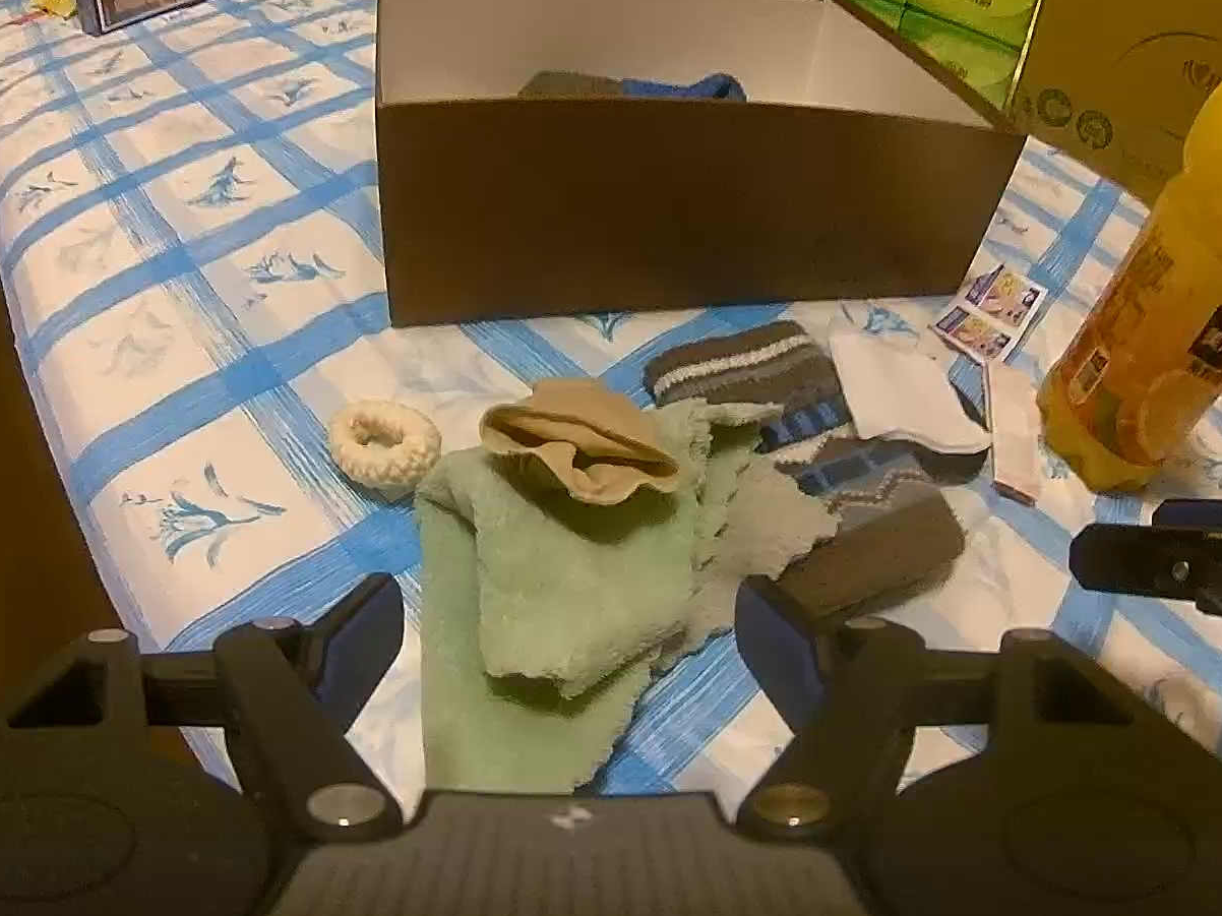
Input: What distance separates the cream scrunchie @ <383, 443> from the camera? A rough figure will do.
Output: ~12 in.
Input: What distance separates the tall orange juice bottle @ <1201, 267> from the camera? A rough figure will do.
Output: ~10 in.
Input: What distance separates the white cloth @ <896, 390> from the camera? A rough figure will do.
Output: ~13 in.
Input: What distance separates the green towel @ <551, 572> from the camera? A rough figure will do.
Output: ~9 in.
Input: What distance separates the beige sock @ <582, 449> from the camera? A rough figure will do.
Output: ~10 in.
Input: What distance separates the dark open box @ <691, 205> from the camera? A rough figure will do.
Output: ~13 in.
